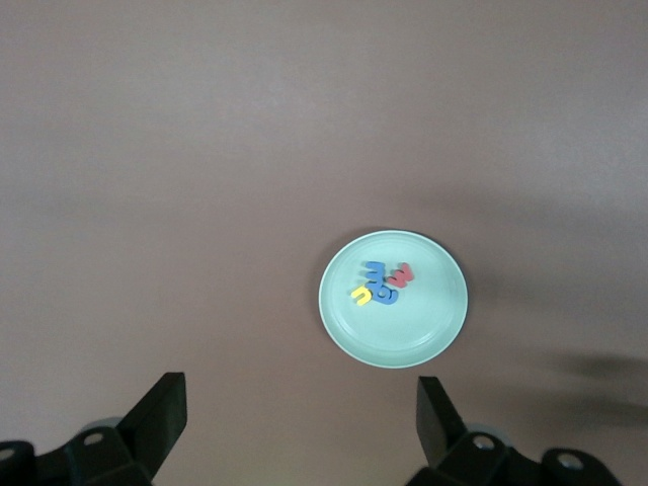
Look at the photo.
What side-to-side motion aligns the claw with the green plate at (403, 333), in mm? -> 119 mm right
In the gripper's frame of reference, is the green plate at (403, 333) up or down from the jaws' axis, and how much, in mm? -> 96 mm down
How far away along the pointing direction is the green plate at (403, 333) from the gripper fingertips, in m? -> approx. 0.389 m
